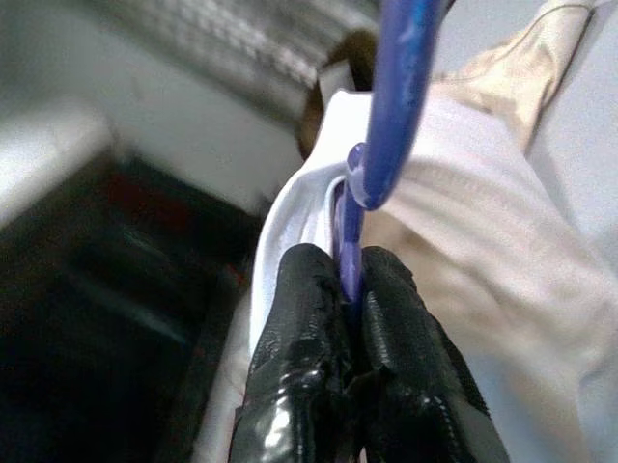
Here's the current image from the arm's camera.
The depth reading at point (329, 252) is 0.098 metres.
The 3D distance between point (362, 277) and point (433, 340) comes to 0.020 metres.
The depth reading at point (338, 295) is 0.072 metres.
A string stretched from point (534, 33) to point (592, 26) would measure 0.043 metres.
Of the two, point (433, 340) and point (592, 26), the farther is point (592, 26).
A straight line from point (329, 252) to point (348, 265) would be 0.019 metres long.
